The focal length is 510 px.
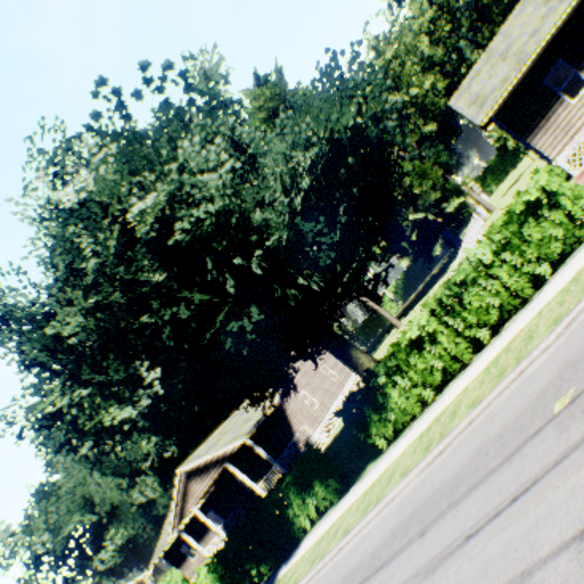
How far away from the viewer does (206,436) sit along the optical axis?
2374 inches

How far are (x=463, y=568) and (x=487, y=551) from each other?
512mm

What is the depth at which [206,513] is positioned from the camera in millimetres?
41153

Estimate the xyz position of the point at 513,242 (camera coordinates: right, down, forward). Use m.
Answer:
(5.97, -1.32, 13.35)

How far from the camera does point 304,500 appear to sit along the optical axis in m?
19.4

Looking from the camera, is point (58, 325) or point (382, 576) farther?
point (58, 325)

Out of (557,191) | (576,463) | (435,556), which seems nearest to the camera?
(576,463)

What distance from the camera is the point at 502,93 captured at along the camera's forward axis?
19.8 meters

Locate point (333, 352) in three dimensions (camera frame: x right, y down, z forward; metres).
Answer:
(1.50, 2.16, 17.94)

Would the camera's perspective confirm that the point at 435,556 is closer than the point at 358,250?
Yes

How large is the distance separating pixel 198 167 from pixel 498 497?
11398 millimetres

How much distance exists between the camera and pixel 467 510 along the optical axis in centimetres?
819

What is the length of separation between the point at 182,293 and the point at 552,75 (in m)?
26.4

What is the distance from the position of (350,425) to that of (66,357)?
8.87 metres

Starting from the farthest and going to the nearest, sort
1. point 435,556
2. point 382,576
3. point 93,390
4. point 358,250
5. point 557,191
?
point 358,250 → point 93,390 → point 557,191 → point 382,576 → point 435,556

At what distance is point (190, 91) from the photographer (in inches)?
570

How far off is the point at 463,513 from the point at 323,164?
9588 millimetres

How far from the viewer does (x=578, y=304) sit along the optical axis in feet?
32.2

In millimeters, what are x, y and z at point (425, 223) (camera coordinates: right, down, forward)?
(12773, -6464, 47681)

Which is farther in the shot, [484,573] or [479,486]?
[479,486]

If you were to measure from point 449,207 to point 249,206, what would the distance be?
33888 millimetres

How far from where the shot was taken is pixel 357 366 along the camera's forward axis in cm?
1779

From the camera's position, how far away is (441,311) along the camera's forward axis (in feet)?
47.8
